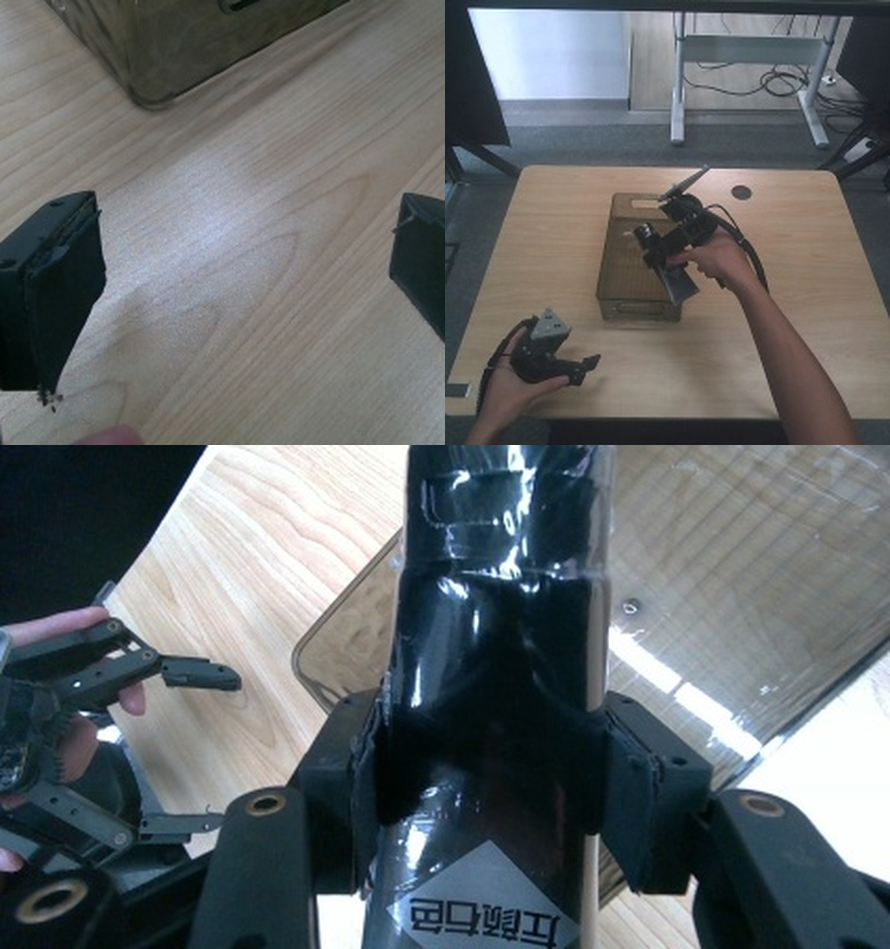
Length of the straight line joining the black packet near (493, 655) and the surface at (669, 648), in centimetres?
Answer:
17.4 centimeters
Find the depth of the black packet near (493, 655). (in centimetres)
Answer:
7.6 centimeters
Tell me: the surface at (669, 648) or the surface at (527, 850), which is nearer the camera?
Answer:
the surface at (527, 850)
How far is the surface at (458, 908) from the surface at (672, 643), in centimetres?
Answer:
18.9 centimeters
Out of the surface at (672, 643) and the surface at (214, 516), which is closer in?
Answer:
the surface at (672, 643)
Where along the depth axis is the surface at (669, 785), counting from the camera, in centimetres?
Answer:
7.0 centimeters
The surface at (86, 621) — depth, in centimetres?
Answer:
22.8 centimeters
